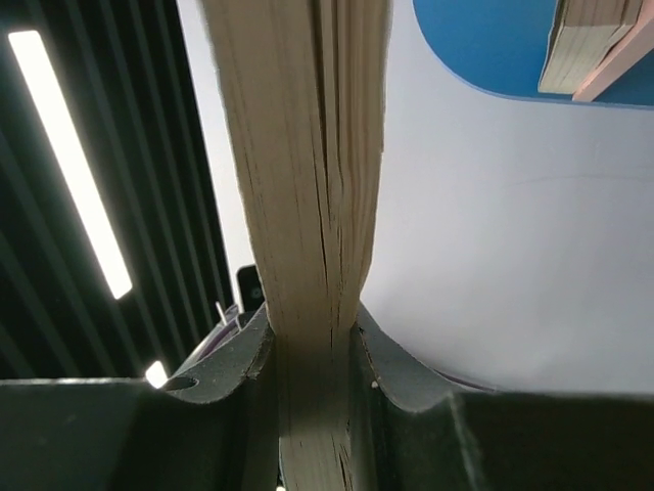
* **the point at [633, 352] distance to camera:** 585mm
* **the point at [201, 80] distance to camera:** 638mm
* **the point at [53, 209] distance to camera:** 1600mm
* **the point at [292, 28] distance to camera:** 78mm
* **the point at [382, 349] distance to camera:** 95mm
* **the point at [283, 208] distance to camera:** 96mm
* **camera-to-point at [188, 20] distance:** 594mm
